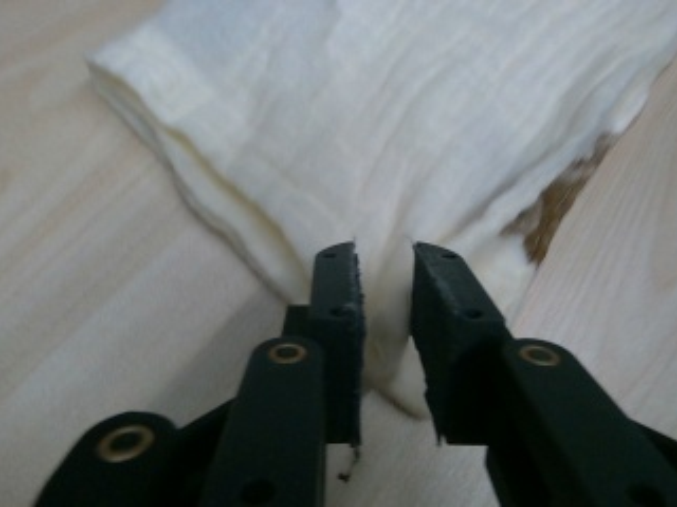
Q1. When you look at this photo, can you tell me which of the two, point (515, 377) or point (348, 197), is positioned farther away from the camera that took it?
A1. point (348, 197)

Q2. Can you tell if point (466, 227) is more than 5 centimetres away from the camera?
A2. yep

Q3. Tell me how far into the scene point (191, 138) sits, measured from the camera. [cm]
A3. about 13.2 centimetres

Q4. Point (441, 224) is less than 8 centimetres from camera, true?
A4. nope

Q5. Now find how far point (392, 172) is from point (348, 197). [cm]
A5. about 1.6 centimetres

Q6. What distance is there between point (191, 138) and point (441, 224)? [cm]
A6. about 7.5 centimetres

